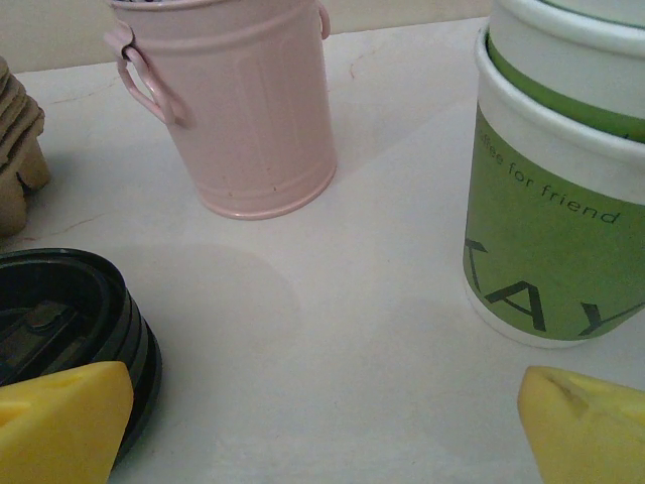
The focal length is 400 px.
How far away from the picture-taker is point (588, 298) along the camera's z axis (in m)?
0.122

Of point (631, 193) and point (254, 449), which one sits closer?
point (631, 193)

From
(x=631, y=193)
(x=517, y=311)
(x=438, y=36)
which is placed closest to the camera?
(x=631, y=193)

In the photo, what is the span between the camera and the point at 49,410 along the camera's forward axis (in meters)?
0.069

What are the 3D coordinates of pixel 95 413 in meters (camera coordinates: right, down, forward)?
(-0.047, 0.036, 0.081)

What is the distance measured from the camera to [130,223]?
238 millimetres

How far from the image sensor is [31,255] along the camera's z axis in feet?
0.523

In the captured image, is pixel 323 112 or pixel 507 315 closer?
pixel 507 315

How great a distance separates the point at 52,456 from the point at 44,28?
0.484 m

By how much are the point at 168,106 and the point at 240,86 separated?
3.4 cm

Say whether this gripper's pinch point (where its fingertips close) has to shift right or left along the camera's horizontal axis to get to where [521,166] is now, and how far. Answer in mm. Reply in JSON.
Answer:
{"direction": "right", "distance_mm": 50}

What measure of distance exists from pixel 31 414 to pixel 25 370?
9.0cm

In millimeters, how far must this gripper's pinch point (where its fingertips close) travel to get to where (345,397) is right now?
70

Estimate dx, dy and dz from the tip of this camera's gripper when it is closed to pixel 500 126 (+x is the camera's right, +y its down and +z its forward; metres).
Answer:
(0.044, -0.063, 0.006)

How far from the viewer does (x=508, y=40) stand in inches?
3.36

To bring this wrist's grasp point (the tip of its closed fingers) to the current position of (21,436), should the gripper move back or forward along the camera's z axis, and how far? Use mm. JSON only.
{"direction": "back", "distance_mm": 32}

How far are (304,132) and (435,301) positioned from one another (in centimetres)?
10.4

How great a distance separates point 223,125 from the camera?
0.583 feet

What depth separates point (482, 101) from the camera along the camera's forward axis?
0.106 m

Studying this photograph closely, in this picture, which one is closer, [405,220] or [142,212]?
[405,220]

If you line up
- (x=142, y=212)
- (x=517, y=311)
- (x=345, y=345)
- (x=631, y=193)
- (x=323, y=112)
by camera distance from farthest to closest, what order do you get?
1. (x=142, y=212)
2. (x=323, y=112)
3. (x=345, y=345)
4. (x=517, y=311)
5. (x=631, y=193)

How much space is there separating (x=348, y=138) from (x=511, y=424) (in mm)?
189

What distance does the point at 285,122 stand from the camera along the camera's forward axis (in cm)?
18.8

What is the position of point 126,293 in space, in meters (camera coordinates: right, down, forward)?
(-0.071, 0.019, 0.144)

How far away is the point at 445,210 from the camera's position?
0.697 feet

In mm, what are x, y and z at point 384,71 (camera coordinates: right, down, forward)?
(51, -136, 314)

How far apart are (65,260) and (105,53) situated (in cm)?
36.3
